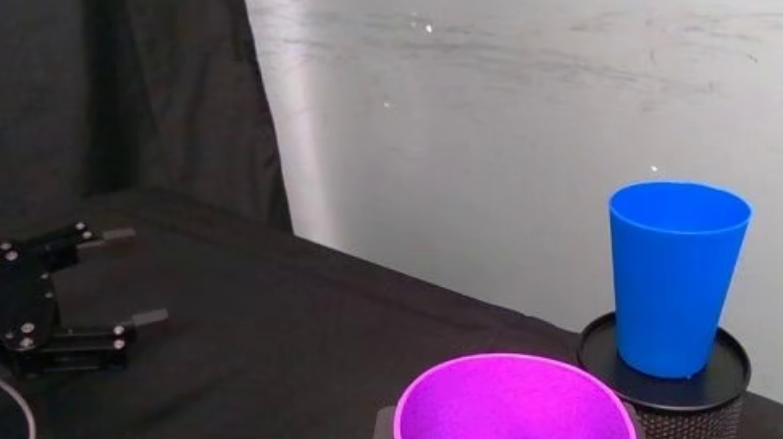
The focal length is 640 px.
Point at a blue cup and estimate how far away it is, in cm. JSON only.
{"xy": [661, 313], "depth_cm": 28.9}
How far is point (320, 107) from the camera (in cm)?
102.8
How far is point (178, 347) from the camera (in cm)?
50.3
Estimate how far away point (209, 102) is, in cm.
92.4
